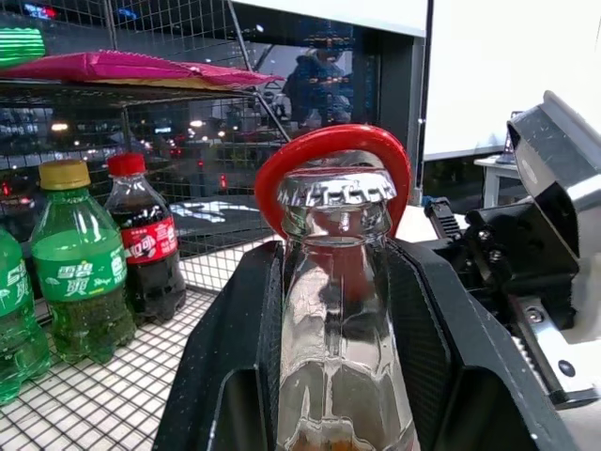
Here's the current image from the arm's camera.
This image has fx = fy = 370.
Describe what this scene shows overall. A clear glass bottle stands between two dark gripper fingers, with a ring-shaped object behind its neck. To the left, plastic drink bottles stand on a wire mesh rack, with a pink packet on the shelf above. Dark glass with reflections and lights is in the background, and part of a robotic arm or similar machinery is on the right.
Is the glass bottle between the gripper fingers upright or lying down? Upright
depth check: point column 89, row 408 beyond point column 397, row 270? yes
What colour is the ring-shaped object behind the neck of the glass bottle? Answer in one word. Red
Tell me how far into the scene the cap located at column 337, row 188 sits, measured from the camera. 3.2 inches
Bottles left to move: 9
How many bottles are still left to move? There are 9 bottles left to move.
